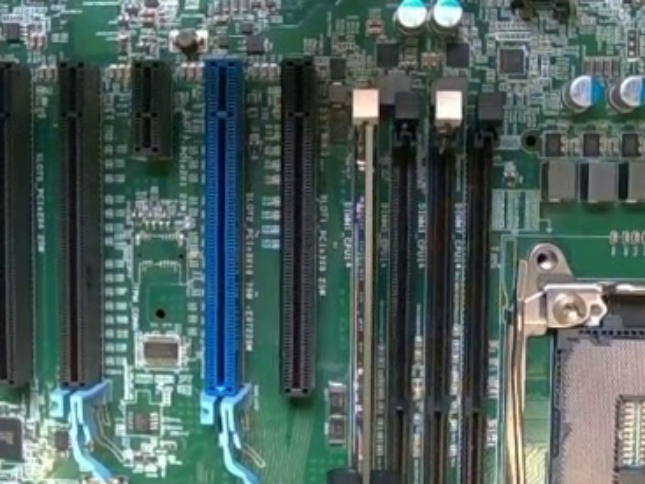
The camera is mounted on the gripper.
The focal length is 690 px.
Depth to the ram seen at (366, 278), please.
(A) 37.3 centimetres
(B) 19.0 centimetres
(C) 9.7 centimetres
(D) 4.9 centimetres
B
Depth to the point at (617, 132), please.
(A) 18.8 centimetres
(B) 4.0 centimetres
(C) 8.7 centimetres
A
Depth to the point at (327, 212), please.
(A) 19.4 centimetres
(B) 37.1 centimetres
(C) 135.9 centimetres
(D) 71.0 centimetres
A
